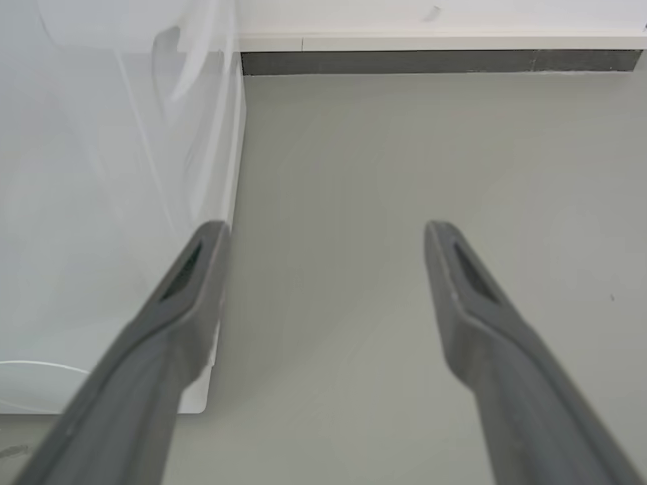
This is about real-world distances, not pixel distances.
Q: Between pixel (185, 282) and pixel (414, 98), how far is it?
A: roughly 77 cm
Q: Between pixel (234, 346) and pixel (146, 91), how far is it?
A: roughly 31 cm
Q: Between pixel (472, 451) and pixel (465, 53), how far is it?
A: roughly 63 cm
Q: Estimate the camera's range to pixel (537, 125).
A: roughly 76 cm
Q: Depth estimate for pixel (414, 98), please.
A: roughly 80 cm
